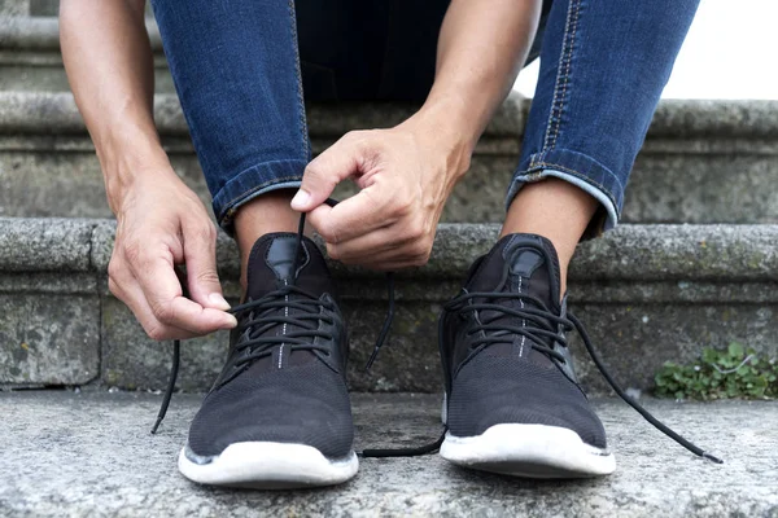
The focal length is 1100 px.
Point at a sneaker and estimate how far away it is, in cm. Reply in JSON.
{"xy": [278, 381], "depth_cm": 70.2}
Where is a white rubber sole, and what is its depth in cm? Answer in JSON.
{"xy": [269, 466], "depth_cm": 63.3}
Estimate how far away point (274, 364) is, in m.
0.717
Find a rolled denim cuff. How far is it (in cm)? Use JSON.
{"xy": [575, 176], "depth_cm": 77.2}
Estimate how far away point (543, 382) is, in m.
0.702
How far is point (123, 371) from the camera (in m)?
0.970
